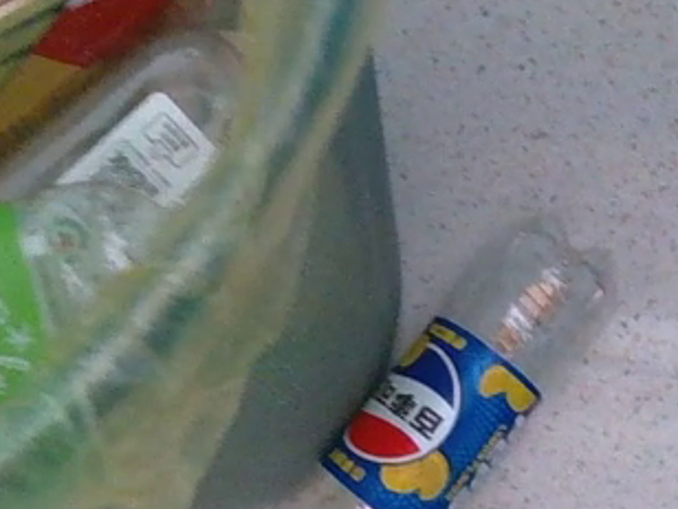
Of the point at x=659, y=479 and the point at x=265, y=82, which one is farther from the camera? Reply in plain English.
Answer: The point at x=659, y=479, it's more distant.
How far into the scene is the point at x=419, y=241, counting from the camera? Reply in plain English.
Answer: Somewhere near 41.3 cm.
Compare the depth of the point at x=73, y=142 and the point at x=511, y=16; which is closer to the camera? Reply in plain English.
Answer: I'd say the point at x=73, y=142.
